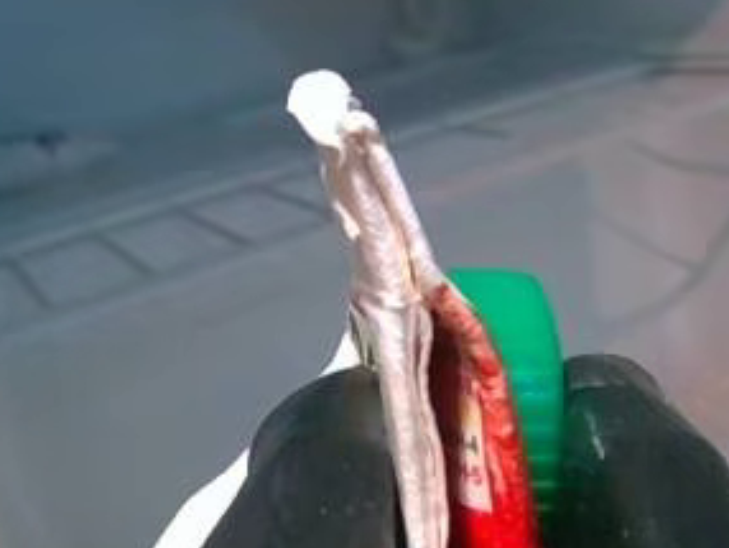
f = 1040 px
please estimate depth for the carton at (460, 523)
0.073 m.
At what distance from the camera does pixel (373, 500) appear?
0.067 m.
How much is the distance from pixel (118, 327) to the carton at (460, 523)?
0.235 m.
Could you estimate how far pixel (656, 159) is from the camera?
0.474 m.
Could you check if pixel (57, 228) is closer to the camera than 0.2 m?
No.
In this image, which is closer: pixel (490, 472) or pixel (47, 258)?
Pixel (490, 472).
